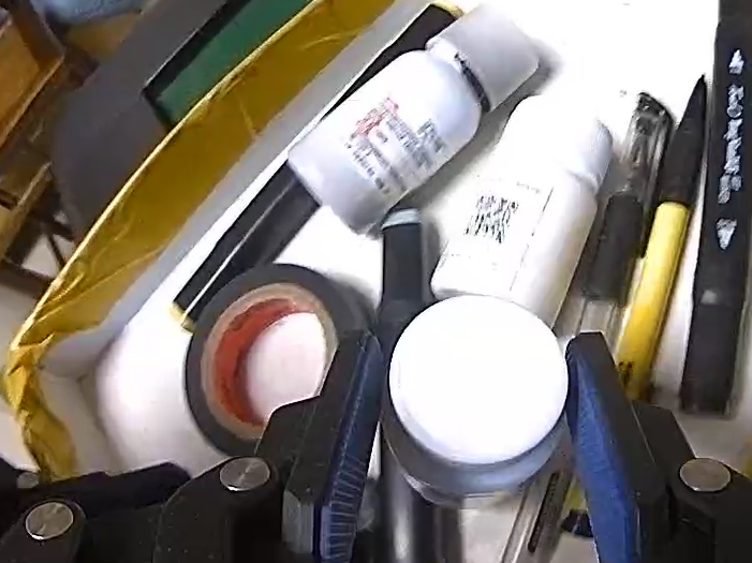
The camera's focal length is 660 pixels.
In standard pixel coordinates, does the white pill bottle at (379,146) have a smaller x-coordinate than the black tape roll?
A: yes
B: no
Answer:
B: no
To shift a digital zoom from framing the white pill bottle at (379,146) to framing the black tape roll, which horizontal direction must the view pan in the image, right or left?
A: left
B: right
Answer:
A: left
